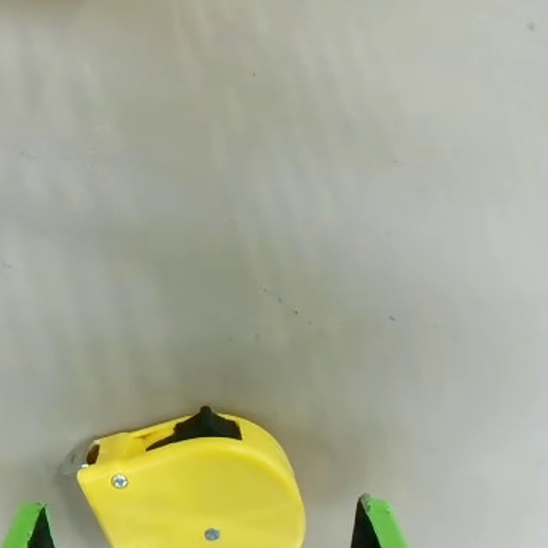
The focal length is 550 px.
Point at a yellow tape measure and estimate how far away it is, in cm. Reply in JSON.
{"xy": [195, 515], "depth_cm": 14.6}
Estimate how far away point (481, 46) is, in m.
0.125
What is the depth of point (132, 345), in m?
0.153
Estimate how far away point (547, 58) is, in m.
0.125
